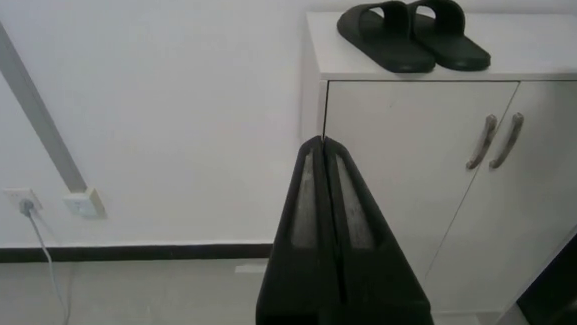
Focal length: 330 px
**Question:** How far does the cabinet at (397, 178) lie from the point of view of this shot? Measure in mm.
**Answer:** About 413 mm.

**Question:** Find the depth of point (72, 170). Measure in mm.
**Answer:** About 664 mm.

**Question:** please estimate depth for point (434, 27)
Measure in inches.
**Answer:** About 15.8 in.

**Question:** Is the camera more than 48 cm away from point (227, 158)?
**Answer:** Yes.

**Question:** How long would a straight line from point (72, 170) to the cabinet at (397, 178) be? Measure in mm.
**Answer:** About 629 mm.

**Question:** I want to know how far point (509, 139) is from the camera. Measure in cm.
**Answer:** About 37.8 cm.

